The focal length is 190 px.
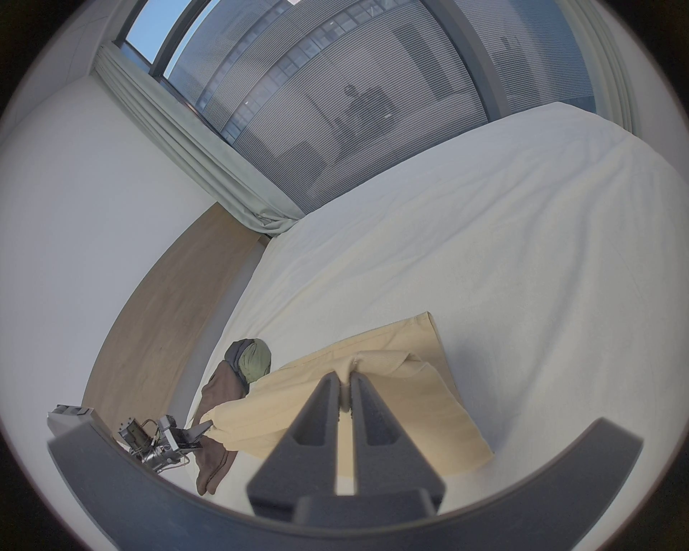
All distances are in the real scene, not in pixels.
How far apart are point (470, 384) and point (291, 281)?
0.614m

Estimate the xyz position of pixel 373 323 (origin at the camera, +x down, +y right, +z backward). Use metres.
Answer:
(0.089, 0.056, -0.346)

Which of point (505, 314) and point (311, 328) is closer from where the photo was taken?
point (505, 314)

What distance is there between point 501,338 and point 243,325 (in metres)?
0.814

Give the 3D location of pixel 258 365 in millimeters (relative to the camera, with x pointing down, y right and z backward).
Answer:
(236, -226, -439)

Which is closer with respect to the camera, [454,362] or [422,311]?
[454,362]

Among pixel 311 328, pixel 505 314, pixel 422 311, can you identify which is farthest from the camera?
pixel 311 328

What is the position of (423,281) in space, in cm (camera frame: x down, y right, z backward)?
(1.0, 15.0, -33.1)

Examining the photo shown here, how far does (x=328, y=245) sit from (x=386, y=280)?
337 mm

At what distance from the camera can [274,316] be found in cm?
58.9

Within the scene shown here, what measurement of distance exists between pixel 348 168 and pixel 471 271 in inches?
38.45

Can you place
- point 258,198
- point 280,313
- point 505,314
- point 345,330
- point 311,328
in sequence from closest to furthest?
point 505,314, point 345,330, point 311,328, point 280,313, point 258,198

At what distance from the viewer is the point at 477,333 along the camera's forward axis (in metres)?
0.219

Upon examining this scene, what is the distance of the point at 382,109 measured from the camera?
0.745 metres

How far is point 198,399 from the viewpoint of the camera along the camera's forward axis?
55.1 centimetres

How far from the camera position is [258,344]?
50.7 centimetres

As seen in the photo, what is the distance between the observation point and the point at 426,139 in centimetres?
82.6

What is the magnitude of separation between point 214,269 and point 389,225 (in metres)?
0.976

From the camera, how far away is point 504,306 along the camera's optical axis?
212 millimetres

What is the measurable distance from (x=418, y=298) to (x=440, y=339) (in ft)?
0.290

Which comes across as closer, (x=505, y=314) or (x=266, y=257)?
(x=505, y=314)

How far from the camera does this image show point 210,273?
911mm

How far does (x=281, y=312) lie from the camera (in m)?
0.576
